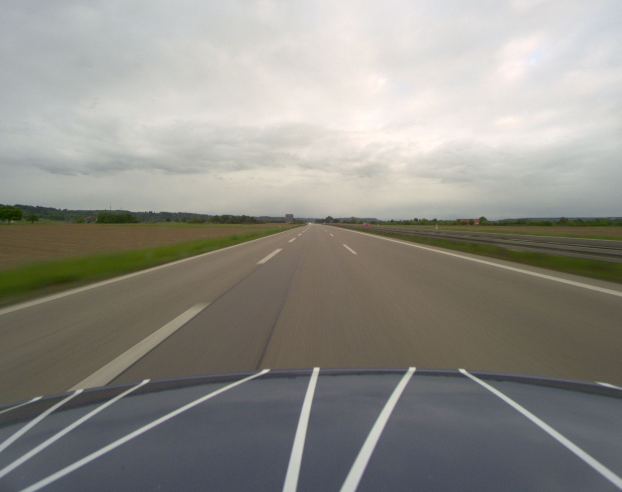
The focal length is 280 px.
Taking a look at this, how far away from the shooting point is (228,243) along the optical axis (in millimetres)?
21912

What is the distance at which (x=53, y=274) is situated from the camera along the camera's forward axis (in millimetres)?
8586

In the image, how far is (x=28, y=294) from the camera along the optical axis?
22.8 ft

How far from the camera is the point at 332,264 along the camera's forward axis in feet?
36.3

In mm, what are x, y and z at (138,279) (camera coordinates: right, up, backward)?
(-5533, -1030, -9366)

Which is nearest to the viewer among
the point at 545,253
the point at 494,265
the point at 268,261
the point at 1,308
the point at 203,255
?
the point at 1,308

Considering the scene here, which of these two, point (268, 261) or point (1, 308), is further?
point (268, 261)

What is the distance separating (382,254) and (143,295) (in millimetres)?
9899

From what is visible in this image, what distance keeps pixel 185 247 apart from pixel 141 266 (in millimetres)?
5253

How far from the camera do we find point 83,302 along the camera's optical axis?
6.64 m

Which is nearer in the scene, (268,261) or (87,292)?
(87,292)

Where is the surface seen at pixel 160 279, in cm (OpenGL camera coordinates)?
(-474, -102, -922)

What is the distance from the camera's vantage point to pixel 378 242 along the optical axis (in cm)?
2051

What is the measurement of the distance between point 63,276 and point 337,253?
1061cm

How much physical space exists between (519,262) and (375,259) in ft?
16.5

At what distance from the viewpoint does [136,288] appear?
311 inches

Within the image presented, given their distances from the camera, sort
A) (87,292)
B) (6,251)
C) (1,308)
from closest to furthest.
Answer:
1. (1,308)
2. (87,292)
3. (6,251)

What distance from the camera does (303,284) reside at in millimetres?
7668

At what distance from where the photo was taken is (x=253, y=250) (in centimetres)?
1764

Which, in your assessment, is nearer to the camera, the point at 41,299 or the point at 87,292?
the point at 41,299

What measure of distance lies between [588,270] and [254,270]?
1012 centimetres

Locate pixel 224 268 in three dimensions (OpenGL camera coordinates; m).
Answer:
(-3.29, -0.82, -10.98)

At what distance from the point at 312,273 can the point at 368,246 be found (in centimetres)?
895
